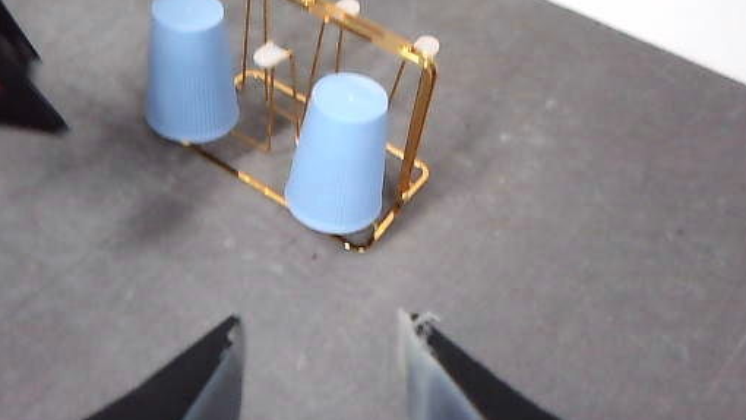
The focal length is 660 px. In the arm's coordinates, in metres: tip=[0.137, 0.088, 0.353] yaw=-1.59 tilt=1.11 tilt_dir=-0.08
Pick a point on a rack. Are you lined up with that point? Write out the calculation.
Rack: at (419, 104)
Where the gripper would land if lowered vertically: below the image
Offset right in the image ≈ 0.091 m
Offset up in the image ≈ 0.322 m
Image right, in the arm's axes = (cos(yaw), sin(yaw)) = (cos(-1.59), sin(-1.59)) = (-0.019, -1.000)
Image up, in the arm's axes = (-sin(yaw), cos(yaw)) = (1.000, -0.019)
Move = offset right × image right + offset up × image up = 0.091 × (-0.019, -1.000) + 0.322 × (1.000, -0.019) = (0.320, -0.097) m
Target = tip + move = (0.137, 0.088) + (0.320, -0.097) = (0.457, -0.009) m
Distance to move = √(0.320² + (-0.097)²) = 0.334 m
Lined up (within 0.02 m)? 0.334 ≥ 0.02, so no
